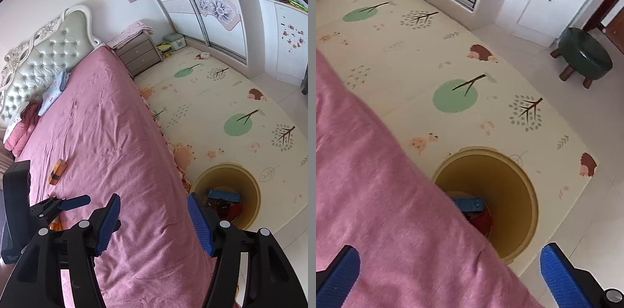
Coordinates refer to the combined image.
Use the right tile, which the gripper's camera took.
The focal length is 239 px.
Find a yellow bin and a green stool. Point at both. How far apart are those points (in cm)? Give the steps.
Yellow bin: at (521, 191), depth ~ 61.4 cm
Green stool: at (584, 54), depth ~ 96.3 cm
Gap in the image plane ~ 86.4 cm
Depth gap = 96.3 - 61.4 = 34.9 cm
Straight-line distance = sqrt(gap in the image plane**2 + depth gap**2) = sqrt(86.4**2 + 34.9**2) = 93.2 cm
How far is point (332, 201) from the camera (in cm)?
23.9
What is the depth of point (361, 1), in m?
1.038
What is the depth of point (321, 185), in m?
0.241
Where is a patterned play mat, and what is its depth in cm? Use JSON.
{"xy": [410, 52], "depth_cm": 96.9}
